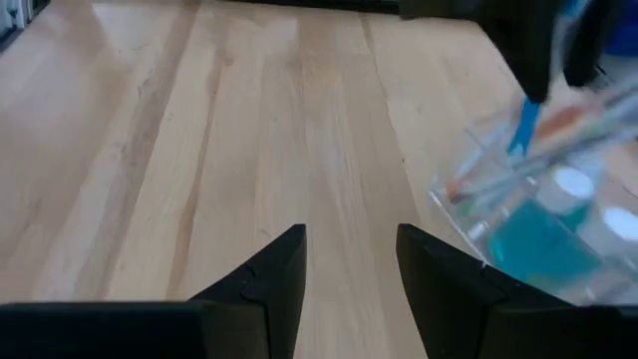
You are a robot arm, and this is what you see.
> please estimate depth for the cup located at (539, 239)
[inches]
approx. 8.7 in
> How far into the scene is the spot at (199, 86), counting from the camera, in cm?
approx. 34.8 cm
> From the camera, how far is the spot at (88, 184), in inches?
approx. 10.2 in
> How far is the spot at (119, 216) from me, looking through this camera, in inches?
approx. 9.7 in
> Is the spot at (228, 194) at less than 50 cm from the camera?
yes
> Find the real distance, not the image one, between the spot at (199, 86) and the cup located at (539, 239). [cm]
approx. 34.2 cm
